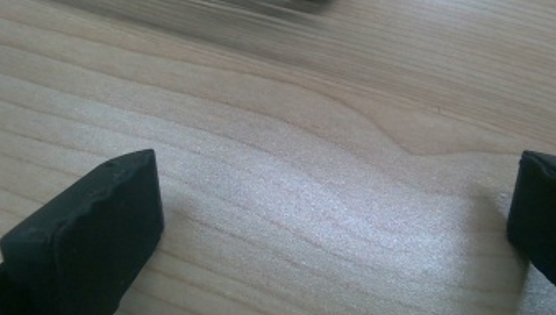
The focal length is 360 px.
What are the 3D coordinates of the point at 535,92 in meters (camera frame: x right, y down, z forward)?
(0.084, -0.021, 0.109)

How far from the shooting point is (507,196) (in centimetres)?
9.6

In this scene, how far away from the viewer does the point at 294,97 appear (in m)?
0.114

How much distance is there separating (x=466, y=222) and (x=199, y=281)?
72 mm

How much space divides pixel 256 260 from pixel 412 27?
0.315 feet

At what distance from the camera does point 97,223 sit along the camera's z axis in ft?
0.214

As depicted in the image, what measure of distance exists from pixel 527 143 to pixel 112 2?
153 mm

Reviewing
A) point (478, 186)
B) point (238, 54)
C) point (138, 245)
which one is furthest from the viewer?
point (238, 54)

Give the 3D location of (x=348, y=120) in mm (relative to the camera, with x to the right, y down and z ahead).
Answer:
(22, -12, 110)

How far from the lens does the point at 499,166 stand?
10.0 cm

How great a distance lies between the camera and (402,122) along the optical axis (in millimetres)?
108

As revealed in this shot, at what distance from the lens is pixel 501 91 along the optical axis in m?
0.110

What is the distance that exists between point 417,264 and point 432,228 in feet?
0.035

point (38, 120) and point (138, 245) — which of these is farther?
point (38, 120)

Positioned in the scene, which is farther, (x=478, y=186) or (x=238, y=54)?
(x=238, y=54)

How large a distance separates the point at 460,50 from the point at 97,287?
0.408 feet

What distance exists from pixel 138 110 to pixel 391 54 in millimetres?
86

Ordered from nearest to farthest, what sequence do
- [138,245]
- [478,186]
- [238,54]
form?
1. [138,245]
2. [478,186]
3. [238,54]

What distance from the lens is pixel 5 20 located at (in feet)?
0.447

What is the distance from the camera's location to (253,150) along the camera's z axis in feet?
0.353

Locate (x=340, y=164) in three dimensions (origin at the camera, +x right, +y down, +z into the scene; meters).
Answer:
(0.018, 0.002, 0.104)

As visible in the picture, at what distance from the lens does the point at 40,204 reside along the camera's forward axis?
0.105 metres

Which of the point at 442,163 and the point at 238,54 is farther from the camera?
the point at 238,54
